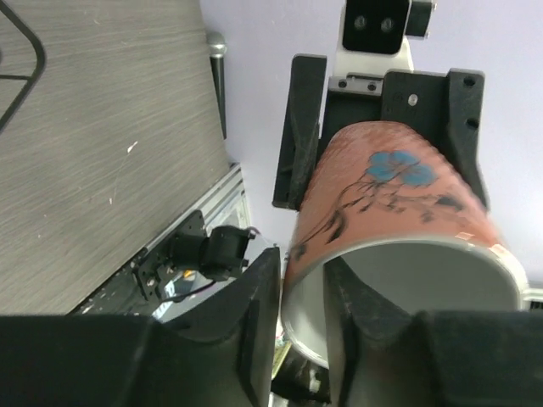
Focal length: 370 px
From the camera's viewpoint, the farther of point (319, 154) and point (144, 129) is point (144, 129).
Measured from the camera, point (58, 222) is 18 inches away.
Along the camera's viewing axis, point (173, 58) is 26 inches out.
